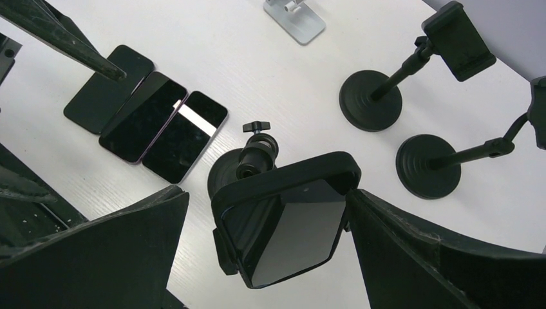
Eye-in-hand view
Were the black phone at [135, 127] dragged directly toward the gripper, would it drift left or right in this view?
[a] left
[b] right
b
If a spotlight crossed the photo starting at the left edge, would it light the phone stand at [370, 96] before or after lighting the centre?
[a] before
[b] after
b
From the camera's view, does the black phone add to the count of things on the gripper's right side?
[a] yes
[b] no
b
